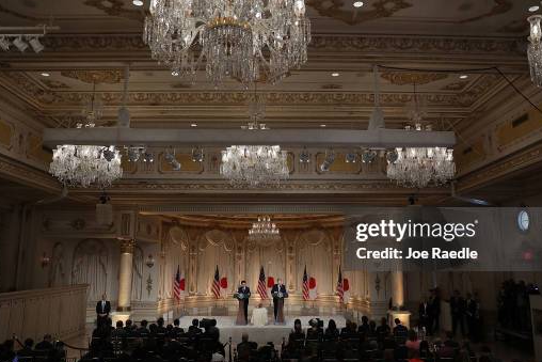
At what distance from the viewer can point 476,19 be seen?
6850mm

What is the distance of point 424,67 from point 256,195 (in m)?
7.69

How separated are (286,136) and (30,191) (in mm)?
9722

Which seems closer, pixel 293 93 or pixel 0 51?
pixel 0 51

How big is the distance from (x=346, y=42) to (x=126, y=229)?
1227 centimetres

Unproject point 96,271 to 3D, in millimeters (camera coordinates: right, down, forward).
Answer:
(-7221, 3750, 19648)

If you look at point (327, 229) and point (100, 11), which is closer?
point (100, 11)

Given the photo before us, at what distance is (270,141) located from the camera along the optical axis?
6.62 meters

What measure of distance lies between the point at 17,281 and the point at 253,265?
10.8 metres

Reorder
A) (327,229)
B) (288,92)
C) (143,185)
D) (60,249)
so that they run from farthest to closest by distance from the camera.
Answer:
1. (327,229)
2. (60,249)
3. (143,185)
4. (288,92)

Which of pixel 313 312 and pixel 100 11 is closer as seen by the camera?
pixel 100 11

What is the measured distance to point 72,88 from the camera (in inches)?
406

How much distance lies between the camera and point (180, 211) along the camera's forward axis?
15952mm

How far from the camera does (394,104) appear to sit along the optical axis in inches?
431

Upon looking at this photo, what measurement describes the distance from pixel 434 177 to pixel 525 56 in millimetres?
4366

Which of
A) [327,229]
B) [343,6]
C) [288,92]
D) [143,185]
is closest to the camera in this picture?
[343,6]

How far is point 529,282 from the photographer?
1304 centimetres

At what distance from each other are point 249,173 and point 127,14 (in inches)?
202

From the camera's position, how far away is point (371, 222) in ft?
18.9

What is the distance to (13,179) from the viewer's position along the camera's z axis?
11.4m

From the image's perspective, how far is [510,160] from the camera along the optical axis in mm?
10072

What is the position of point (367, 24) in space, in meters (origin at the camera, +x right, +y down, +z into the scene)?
(1.46, -2.37, 6.93)

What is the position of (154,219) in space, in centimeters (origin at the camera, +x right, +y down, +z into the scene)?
(-478, 157, 1929)
